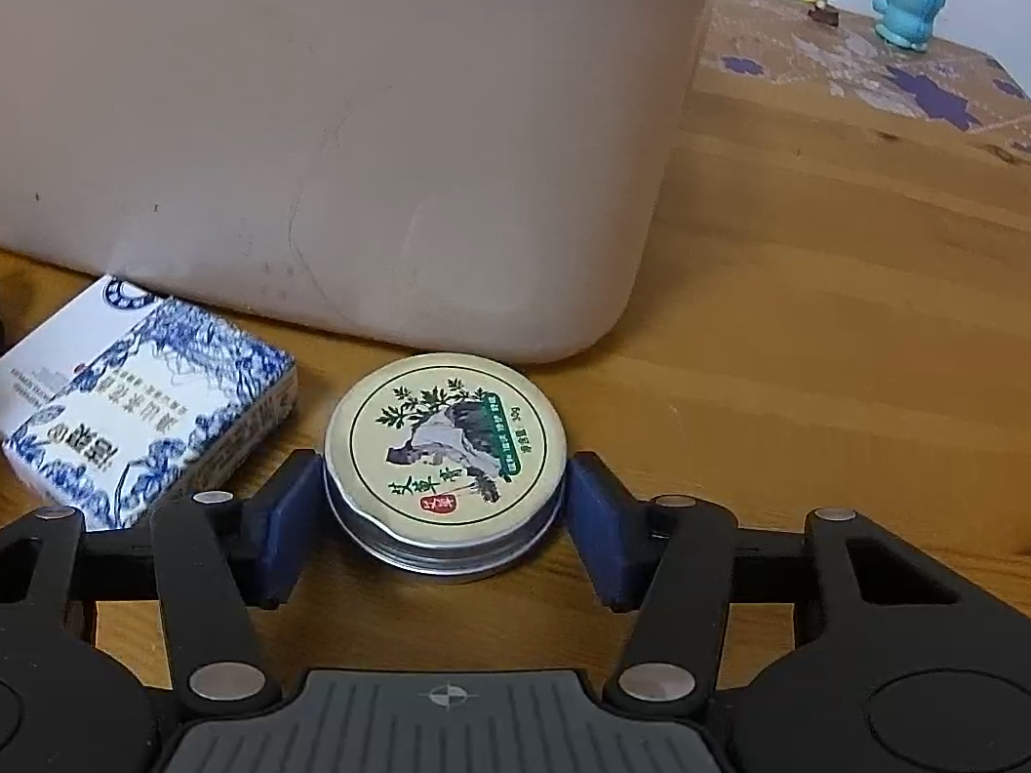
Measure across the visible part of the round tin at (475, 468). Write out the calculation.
Physical size ~ 4.6 cm
Opposite edges: (324, 447), (561, 481)
Size in the image = sqrt((561 - 324)**2 + (481 - 447)**2) = 239 px
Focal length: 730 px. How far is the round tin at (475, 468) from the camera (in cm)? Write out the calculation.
Depth = focal length * physical size / size in the image = 730 * 4.6 / 239 = 14.1 cm
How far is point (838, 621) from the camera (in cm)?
6.2
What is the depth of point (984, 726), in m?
0.042
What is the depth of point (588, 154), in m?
0.143
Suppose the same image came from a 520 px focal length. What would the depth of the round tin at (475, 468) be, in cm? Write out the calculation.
Depth = focal length * physical size / size in the image = 520 * 4.6 / 239 = 10.0 cm
